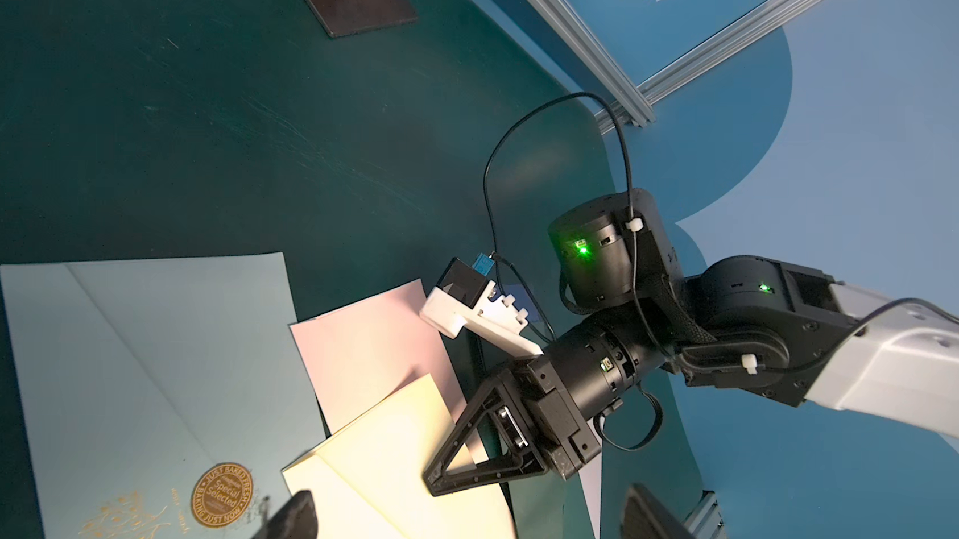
Operator: If the box drawn around the cream envelope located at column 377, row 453 is expanded until it covers the gold seal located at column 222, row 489 too, which vertical edge of the box stays where it was, the right or left one?
Robot: right
Operator: Suppose you trimmed away the left half of the picture. Would most of the gold seal remain?
Robot: no
